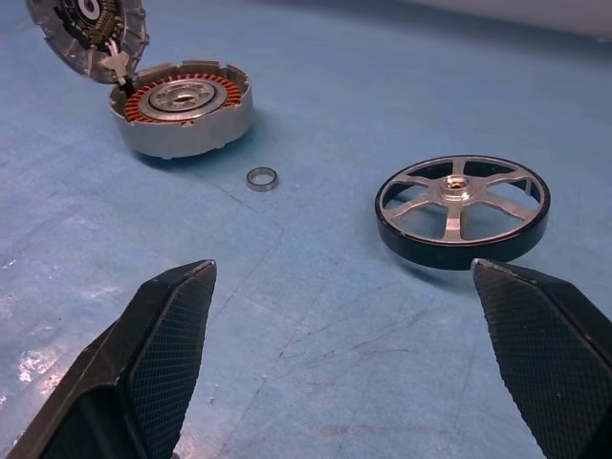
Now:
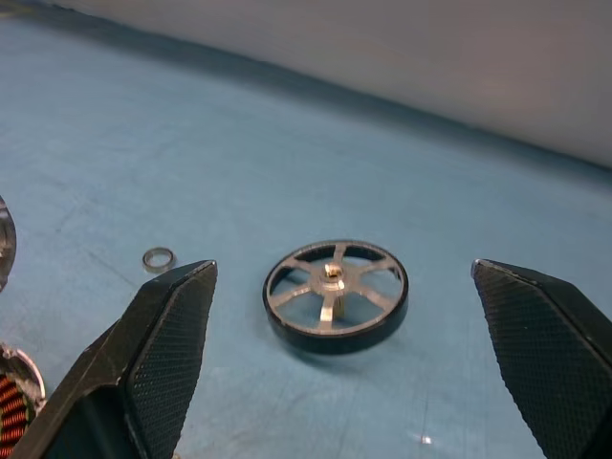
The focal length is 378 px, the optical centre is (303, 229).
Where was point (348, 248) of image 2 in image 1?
[468, 162]
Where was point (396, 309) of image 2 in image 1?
[537, 218]
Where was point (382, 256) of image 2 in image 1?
[512, 169]
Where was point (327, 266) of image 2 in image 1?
[448, 177]
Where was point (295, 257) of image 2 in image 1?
[408, 173]
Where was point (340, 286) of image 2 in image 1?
[466, 196]
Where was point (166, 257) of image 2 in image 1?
[270, 177]
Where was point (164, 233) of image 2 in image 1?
[266, 154]
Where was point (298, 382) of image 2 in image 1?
[419, 299]
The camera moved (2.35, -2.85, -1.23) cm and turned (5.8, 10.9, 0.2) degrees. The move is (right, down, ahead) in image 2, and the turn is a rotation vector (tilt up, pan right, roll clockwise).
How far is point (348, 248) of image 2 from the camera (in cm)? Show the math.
Match in image 1: (468, 162)
Lens distortion: small
Corrected for the turn = (468, 162) rotated by (-5.8, -10.9, -0.2) degrees = (386, 203)
Disparity in y = 203 - 248 = -45 px
Pixels from centre = 203 - 229 = -26 px
Depth = (focal length * move down - pixels from centre * move ahead) / disparity = (378 * (-2.85) - (-26) * (-1.23)) / (-45) = (-1077.3 - 31.98) / (-45) = -1109.28 / (-45) = 24.7 cm
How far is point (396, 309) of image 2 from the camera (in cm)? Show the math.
Match in image 1: (537, 218)
Lens distortion: small
Corrected for the turn = (537, 218) rotated by (-5.8, -10.9, -0.2) degrees = (447, 255)
Disparity in y = 255 - 309 = -54 px
Pixels from centre = 255 - 229 = 26 px
Depth = (focal length * move down - pixels from centre * move ahead) / disparity = (378 * (-2.85) - 26 * (-1.23)) / (-54) = (-1077.3 - (-31.98)) / (-54) = -1045.32 / (-54) = 19.4 cm
